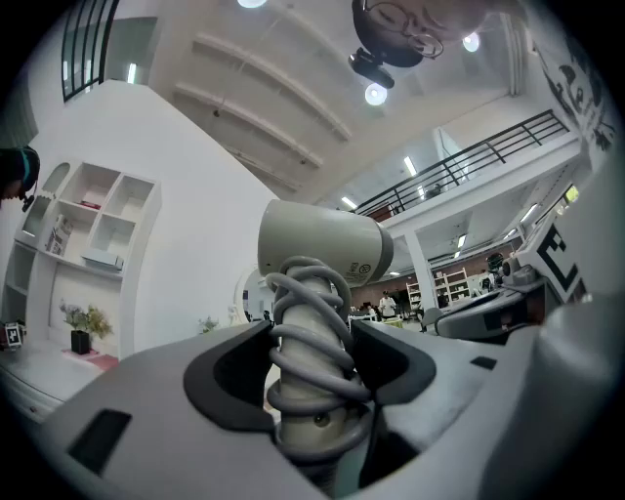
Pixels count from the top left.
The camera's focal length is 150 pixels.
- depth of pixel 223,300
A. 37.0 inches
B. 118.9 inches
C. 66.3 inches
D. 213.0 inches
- A
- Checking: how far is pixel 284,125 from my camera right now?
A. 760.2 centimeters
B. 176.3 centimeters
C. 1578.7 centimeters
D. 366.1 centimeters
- D
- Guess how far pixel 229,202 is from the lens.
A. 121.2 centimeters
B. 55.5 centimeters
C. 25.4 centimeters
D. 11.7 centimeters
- A
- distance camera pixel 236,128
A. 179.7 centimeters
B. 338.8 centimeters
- B
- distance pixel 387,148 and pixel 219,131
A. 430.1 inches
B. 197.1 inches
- B
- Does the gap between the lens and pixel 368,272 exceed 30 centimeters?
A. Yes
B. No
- B
